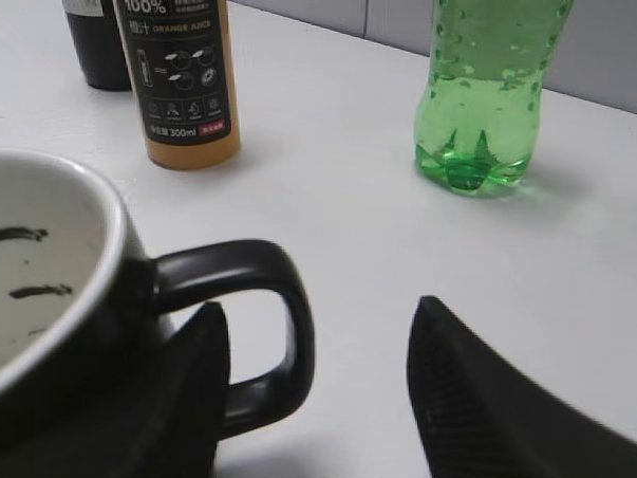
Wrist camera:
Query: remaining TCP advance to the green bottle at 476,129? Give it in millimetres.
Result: 141 mm
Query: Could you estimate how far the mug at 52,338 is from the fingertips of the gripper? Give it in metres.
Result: 0.059 m
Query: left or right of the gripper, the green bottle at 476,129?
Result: right
